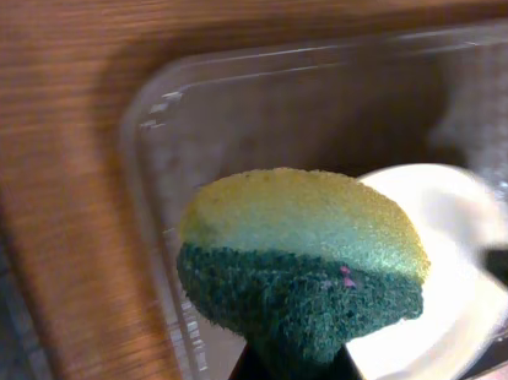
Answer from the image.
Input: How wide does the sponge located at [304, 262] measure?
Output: 1.7 inches
